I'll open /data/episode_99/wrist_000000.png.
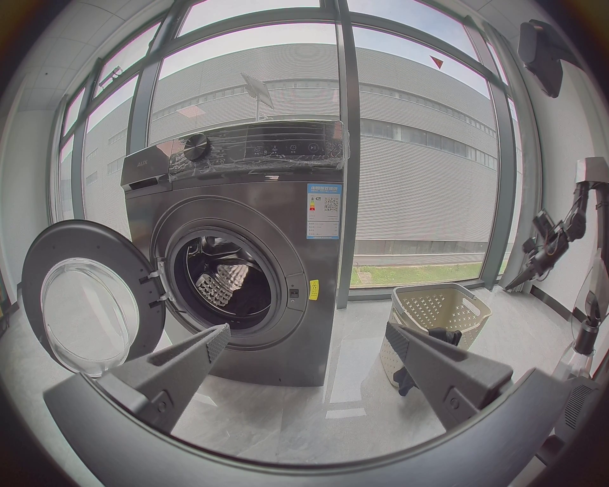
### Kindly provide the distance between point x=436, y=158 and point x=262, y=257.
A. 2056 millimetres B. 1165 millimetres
B

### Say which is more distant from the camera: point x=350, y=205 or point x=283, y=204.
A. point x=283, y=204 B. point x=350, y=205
B

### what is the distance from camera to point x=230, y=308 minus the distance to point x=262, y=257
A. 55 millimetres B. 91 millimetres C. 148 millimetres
C

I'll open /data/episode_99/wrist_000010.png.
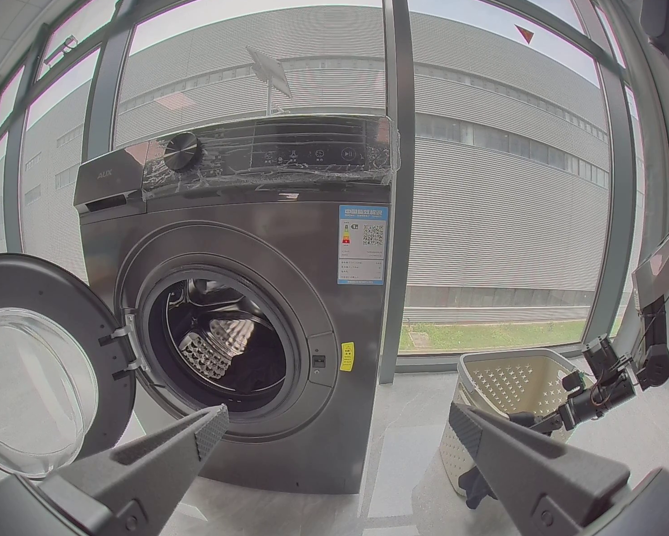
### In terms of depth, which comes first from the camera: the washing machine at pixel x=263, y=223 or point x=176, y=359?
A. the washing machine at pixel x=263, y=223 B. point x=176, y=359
A

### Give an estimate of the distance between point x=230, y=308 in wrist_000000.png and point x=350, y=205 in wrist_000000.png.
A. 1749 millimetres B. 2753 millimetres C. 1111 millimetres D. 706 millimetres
D

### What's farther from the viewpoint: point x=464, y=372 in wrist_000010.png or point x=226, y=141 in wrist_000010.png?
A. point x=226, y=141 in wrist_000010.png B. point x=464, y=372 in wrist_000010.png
B

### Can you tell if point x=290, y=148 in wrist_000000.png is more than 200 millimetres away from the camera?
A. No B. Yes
B

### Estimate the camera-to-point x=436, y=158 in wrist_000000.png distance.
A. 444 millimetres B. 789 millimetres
B

